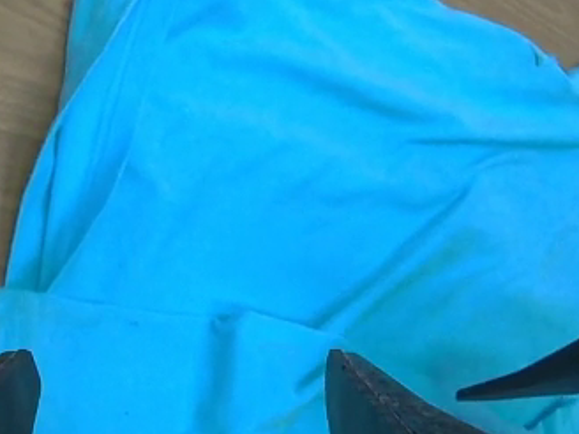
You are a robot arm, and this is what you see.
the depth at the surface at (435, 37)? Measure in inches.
18.8 inches
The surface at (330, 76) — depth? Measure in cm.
40.5 centimeters
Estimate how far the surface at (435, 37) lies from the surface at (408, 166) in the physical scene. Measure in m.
0.093 meters
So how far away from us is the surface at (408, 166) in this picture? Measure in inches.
17.6 inches
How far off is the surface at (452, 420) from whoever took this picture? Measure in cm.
10.2 centimeters
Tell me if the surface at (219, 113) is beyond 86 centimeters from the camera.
nope
